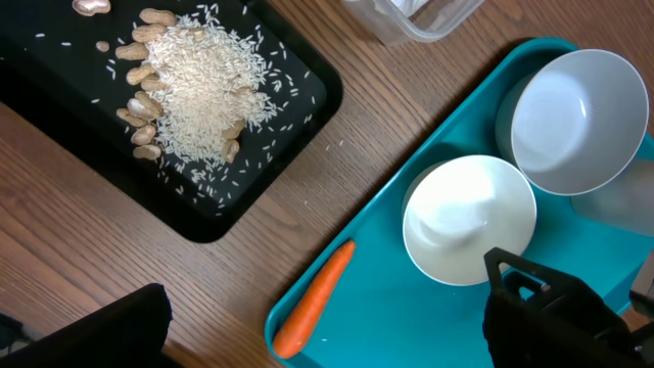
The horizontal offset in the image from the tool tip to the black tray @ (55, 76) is 9.0 inches to the left.
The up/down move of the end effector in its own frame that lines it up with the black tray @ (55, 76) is 1.3 inches up.
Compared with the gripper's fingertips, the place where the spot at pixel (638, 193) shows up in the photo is higher.
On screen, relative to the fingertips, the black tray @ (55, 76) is higher.
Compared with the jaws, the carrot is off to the left.
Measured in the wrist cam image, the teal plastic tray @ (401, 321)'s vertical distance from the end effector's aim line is 8.7 inches down.
